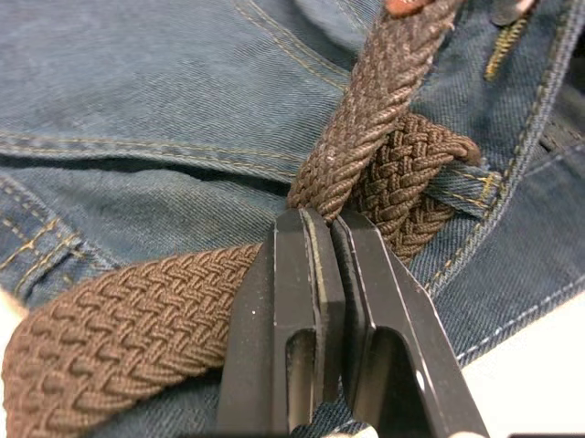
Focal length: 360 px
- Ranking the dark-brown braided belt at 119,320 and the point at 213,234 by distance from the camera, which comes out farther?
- The point at 213,234
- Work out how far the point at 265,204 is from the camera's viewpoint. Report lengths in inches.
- 4.5 inches
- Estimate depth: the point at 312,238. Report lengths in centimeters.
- 7.3 centimeters
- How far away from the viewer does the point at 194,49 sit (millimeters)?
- 161 millimeters
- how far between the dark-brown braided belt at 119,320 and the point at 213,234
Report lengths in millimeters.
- 41 millimeters
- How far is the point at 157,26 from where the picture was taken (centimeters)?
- 17.1 centimeters
